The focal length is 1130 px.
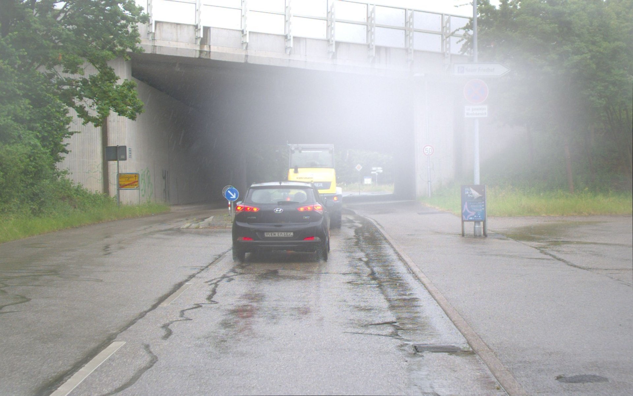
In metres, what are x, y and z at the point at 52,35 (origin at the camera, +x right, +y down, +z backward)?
(-10.33, -6.20, -44.51)

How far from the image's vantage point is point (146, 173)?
4983cm

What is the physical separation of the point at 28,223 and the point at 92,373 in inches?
854

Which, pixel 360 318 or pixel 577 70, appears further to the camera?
pixel 577 70

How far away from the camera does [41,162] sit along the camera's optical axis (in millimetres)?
35300

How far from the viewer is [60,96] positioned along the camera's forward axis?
37.6m

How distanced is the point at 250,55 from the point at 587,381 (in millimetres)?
48708

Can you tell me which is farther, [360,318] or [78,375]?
[360,318]

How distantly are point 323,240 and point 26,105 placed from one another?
700 inches

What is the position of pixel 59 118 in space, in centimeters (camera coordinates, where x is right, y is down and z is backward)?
(-864, -252, -3825)

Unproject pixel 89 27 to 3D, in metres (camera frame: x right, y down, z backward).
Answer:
(-8.34, -6.09, -41.78)

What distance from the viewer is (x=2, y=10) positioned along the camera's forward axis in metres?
40.3

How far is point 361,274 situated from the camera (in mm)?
17827

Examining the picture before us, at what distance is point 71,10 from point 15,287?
93.4 ft

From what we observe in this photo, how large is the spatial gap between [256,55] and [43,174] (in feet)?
73.0

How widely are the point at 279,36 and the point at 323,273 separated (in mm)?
40186

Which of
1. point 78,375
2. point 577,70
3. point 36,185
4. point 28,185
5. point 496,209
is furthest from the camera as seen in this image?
point 577,70

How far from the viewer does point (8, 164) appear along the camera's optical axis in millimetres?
31955

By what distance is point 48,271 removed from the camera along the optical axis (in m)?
17.8

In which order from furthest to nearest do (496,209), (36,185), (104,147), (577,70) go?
1. (104,147)
2. (577,70)
3. (496,209)
4. (36,185)

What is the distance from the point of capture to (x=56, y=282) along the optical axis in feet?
52.4

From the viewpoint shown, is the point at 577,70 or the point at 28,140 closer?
the point at 28,140

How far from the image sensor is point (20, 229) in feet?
94.9
